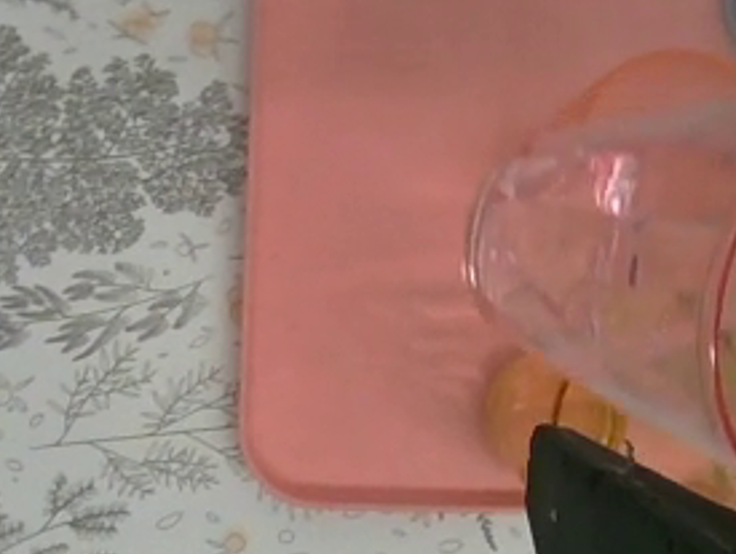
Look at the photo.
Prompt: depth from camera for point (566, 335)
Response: Approximately 26.4 centimeters.

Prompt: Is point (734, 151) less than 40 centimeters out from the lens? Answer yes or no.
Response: yes

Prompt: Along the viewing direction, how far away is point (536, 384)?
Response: It's roughly 46.2 centimeters from the lens.

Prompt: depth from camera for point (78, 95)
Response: About 43.5 centimeters from the camera.

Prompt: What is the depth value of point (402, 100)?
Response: 46.9 centimeters.

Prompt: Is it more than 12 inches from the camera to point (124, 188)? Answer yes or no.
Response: yes

